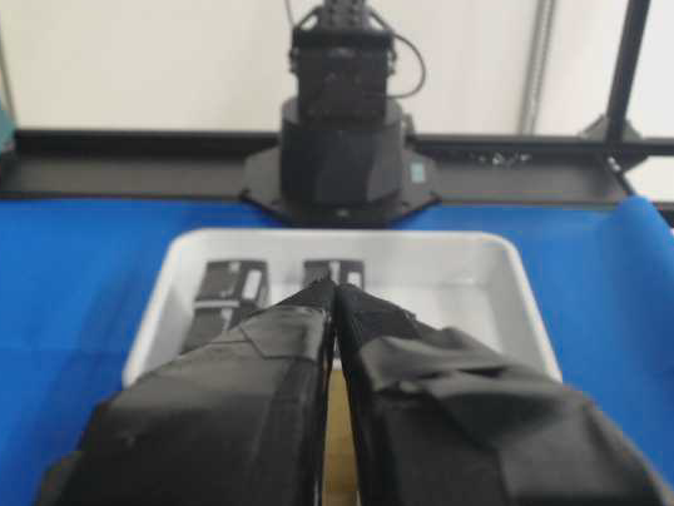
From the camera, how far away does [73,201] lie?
0.799 metres

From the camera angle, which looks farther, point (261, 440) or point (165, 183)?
point (165, 183)

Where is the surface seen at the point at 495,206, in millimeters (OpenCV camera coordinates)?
(160, -47, 802)

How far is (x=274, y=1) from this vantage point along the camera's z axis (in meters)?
1.305

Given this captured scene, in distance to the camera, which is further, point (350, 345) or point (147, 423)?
point (350, 345)

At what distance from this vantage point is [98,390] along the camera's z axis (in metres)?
0.553

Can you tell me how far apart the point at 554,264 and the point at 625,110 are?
316mm

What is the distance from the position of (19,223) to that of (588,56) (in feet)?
3.213

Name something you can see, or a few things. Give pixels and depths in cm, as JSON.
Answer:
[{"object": "tray", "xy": [514, 284], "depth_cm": 61.3}, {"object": "arm bases", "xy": [343, 133], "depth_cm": 71.3}]

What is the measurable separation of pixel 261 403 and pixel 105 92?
1421 mm

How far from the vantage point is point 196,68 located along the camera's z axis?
4.493 ft

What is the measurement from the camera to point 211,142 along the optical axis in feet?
3.001

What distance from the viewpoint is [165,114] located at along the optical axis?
1.420 metres

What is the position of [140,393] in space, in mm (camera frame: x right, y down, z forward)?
(-17, 12, 70)

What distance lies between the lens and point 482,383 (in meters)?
0.071

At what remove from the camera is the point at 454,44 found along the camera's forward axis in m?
1.348

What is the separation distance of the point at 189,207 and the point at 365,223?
7.05 inches

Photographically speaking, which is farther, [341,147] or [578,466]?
[341,147]
